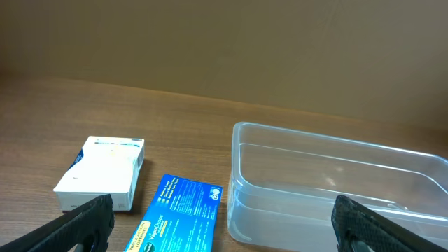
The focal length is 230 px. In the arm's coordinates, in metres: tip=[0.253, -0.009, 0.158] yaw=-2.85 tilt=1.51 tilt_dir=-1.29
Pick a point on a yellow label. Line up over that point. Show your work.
Yellow label: pixel (142, 230)
Going straight down, the gripper lands: below the image
Offset right in the image ≈ -0.059 m
Offset up in the image ≈ 0.078 m
Image right, in the arm's axes = (cos(yaw), sin(yaw)) = (cos(-2.85), sin(-2.85)) = (-0.958, -0.287)
Image up, in the arm's axes = (-sin(yaw), cos(yaw)) = (0.287, -0.958)
Move = offset right × image right + offset up × image up = -0.059 × (-0.958, -0.287) + 0.078 × (0.287, -0.958) = (0.079, -0.058) m
New position = tip + move = (0.253, -0.009) + (0.079, -0.058) = (0.332, -0.067) m
Distance to move = √(0.079² + (-0.058)²) = 0.098 m
Lined up before the move (within 0.02 m)? 0.098 ≥ 0.02, so no
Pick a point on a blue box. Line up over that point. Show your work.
Blue box: pixel (176, 227)
Going straight down, the gripper lands: below the image
Offset right in the image ≈ -0.026 m
Offset up in the image ≈ 0.086 m
Image right, in the arm's axes = (cos(yaw), sin(yaw)) = (cos(-2.85), sin(-2.85)) = (-0.958, -0.287)
Image up, in the arm's axes = (-sin(yaw), cos(yaw)) = (0.287, -0.958)
Move = offset right × image right + offset up × image up = -0.026 × (-0.958, -0.287) + 0.086 × (0.287, -0.958) = (0.050, -0.075) m
New position = tip + move = (0.253, -0.009) + (0.050, -0.075) = (0.303, -0.084) m
Distance to move = √(0.050² + (-0.075)²) = 0.090 m
Lined up before the move (within 0.02 m)? 0.090 ≥ 0.02, so no
